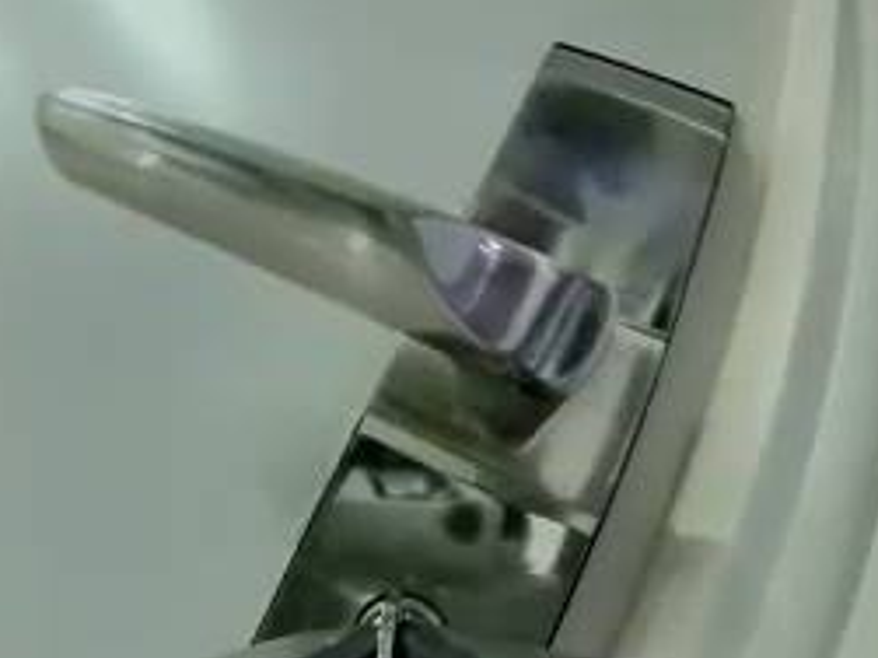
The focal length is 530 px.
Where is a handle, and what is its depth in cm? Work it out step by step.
Position in the image: (288, 222)
Edge pixels: (293, 282), (345, 175)
Apparent size = sqrt((345 - 293)^2 + (282 - 175)^2) = 119 px
Physical size ≈ 2.2 cm
Depth = focal length * physical size / apparent size = 530 * 2.2 / 119 = 9.8 cm
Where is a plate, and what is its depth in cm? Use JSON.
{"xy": [641, 155], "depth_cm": 15.5}
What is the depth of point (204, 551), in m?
0.145
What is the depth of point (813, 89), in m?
0.131
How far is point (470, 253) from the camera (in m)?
0.084
